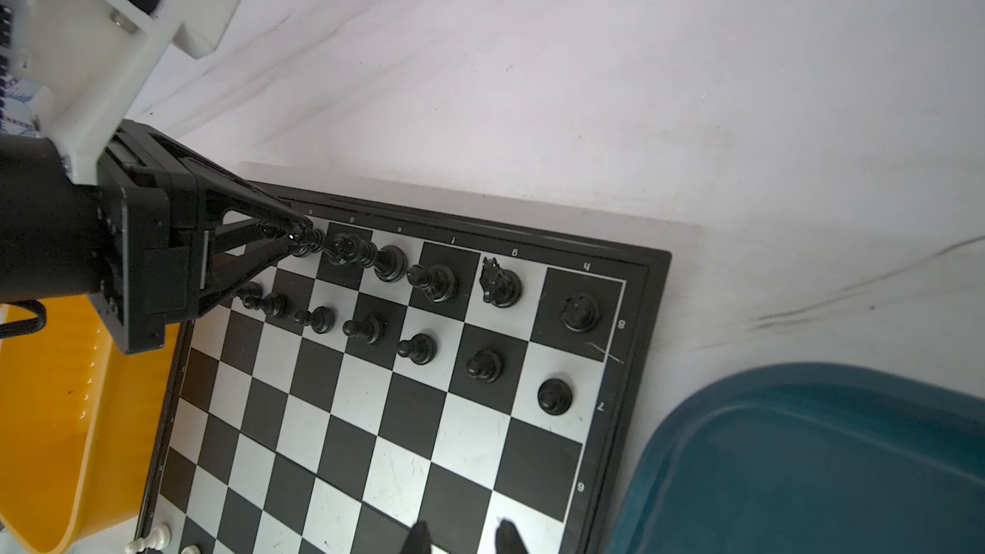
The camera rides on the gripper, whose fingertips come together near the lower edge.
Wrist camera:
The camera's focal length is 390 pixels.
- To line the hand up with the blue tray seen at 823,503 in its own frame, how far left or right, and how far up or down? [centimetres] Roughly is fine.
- Go 15 cm to the right and 4 cm down.
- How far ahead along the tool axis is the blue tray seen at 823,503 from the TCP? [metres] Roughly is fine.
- The blue tray seen at 823,503: 0.04 m.
